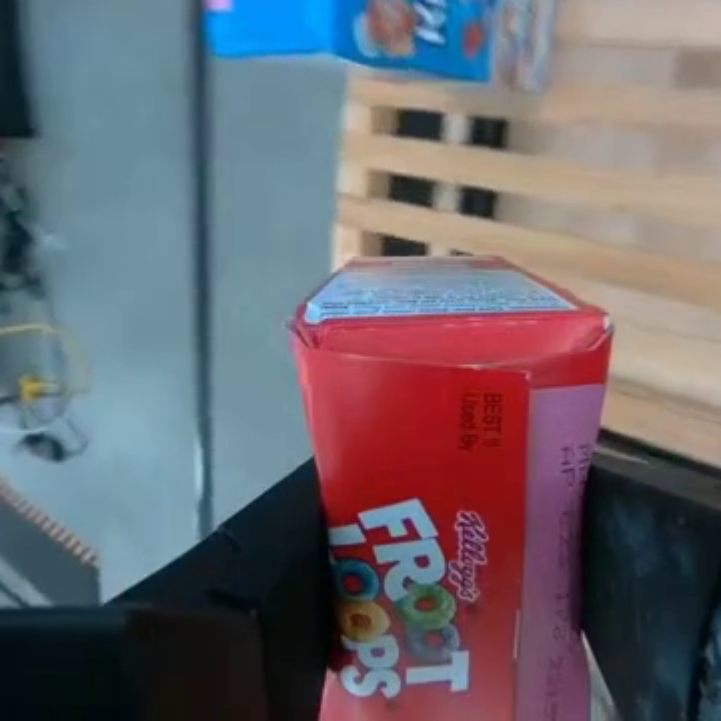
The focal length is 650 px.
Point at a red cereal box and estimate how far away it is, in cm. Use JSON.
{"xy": [449, 481], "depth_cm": 7.8}
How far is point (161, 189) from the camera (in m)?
2.132
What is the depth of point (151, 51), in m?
2.023
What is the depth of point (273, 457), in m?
2.082
